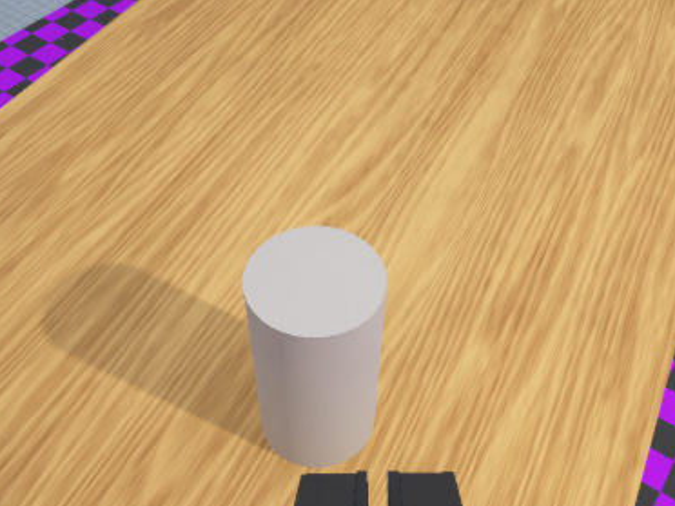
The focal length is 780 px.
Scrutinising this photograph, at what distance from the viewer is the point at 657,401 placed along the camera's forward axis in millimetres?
254

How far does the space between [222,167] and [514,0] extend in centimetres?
19.4

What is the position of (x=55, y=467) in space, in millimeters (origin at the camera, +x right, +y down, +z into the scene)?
(-85, 64, 239)

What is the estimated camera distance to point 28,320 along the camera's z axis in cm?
27.5

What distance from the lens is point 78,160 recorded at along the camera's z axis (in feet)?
1.076

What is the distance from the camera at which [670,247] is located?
29.9 cm

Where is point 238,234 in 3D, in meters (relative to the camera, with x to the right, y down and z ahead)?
(-0.038, -0.007, 0.302)

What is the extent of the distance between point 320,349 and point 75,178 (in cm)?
17.3

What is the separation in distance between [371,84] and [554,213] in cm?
10.9

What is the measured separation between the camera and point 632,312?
0.278m

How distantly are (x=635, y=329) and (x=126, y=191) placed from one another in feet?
0.663

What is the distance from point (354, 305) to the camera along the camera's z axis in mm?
193

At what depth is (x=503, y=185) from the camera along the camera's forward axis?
1.054 ft

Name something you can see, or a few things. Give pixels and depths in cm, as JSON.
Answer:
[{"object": "cylinder", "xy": [316, 341], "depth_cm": 18.8}]

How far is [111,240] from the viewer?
30.0cm
